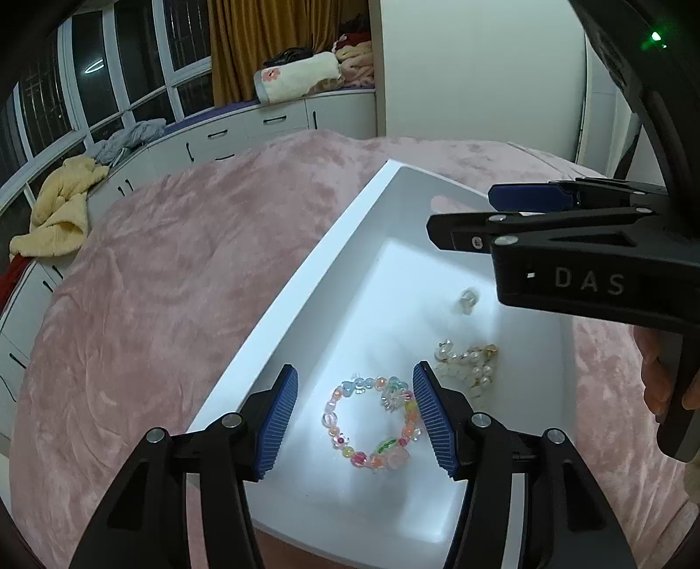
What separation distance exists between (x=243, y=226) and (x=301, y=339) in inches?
9.06

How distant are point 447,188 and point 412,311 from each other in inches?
5.02

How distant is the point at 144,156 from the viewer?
1.114m

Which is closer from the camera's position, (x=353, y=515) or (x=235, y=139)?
(x=353, y=515)

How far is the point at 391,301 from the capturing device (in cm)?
26.2

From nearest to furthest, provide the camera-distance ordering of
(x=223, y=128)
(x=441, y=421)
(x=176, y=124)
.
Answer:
(x=441, y=421) → (x=223, y=128) → (x=176, y=124)

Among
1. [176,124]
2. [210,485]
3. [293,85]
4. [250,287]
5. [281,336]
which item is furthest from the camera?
[176,124]

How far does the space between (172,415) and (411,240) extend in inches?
12.81

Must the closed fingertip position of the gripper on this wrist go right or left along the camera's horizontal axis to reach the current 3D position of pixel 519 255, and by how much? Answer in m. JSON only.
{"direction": "right", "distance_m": 0.047}

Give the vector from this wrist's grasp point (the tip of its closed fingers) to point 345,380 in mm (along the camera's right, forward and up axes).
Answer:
(-6, 79, -28)

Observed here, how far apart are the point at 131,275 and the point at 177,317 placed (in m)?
0.192

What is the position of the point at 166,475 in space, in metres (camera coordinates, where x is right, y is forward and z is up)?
(-0.052, 0.049, -0.048)

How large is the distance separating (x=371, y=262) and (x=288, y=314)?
0.167 meters

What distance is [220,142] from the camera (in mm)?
1232

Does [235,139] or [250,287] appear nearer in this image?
[250,287]

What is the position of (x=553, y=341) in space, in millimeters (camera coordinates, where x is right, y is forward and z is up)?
(149, 157, -29)

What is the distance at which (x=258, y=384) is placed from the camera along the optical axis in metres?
0.110

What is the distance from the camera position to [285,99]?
3.509 ft

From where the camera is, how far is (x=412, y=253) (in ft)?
0.996

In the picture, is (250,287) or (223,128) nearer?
(250,287)

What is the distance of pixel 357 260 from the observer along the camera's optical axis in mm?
207

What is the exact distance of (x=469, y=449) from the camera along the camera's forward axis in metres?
0.064

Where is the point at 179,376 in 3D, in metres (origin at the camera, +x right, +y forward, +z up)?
(-0.184, 0.234, -0.079)

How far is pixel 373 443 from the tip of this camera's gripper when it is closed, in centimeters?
8.9

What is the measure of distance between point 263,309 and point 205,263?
14.8cm

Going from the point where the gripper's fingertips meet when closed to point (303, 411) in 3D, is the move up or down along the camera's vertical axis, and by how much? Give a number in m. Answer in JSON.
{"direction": "down", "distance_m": 0.049}

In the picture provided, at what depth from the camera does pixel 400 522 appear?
0.484ft
